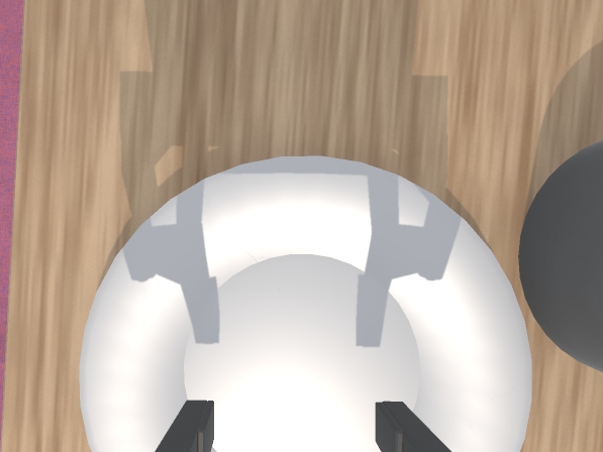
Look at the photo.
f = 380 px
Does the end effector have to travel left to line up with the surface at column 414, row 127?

no

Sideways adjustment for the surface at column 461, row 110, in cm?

It comes to 6.9cm right.

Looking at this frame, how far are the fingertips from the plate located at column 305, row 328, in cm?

Roughly 3.8cm.

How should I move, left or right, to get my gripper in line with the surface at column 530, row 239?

The surface at column 530, row 239? right.

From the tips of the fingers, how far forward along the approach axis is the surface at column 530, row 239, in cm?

2.5cm forward.

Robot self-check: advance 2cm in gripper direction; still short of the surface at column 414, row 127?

yes

